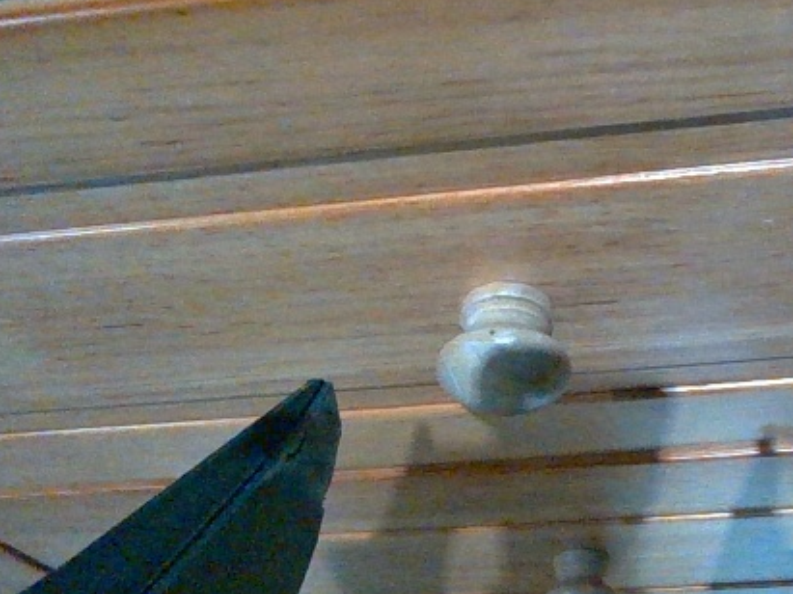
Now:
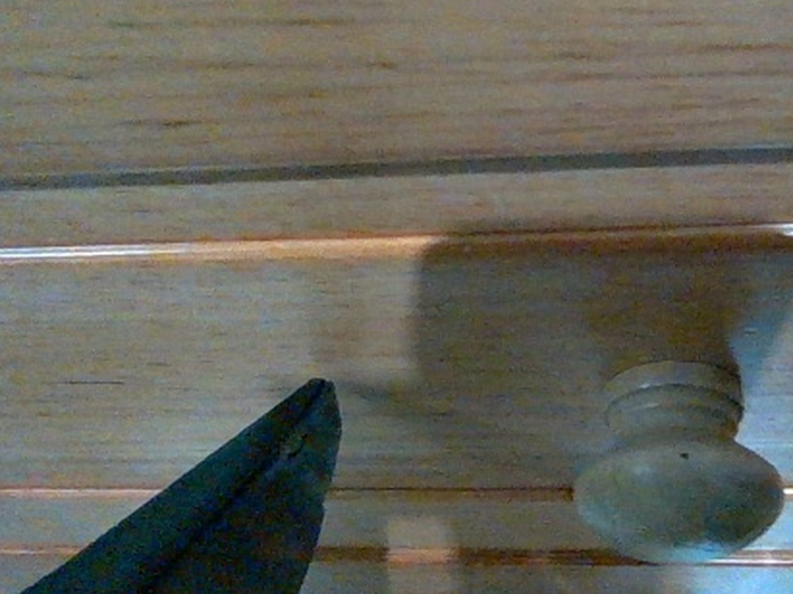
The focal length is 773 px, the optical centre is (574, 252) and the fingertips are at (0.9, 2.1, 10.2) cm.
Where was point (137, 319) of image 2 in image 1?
[151, 273]
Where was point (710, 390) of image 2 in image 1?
[523, 299]
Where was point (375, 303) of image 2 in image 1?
[300, 251]
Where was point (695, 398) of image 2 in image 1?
[511, 304]
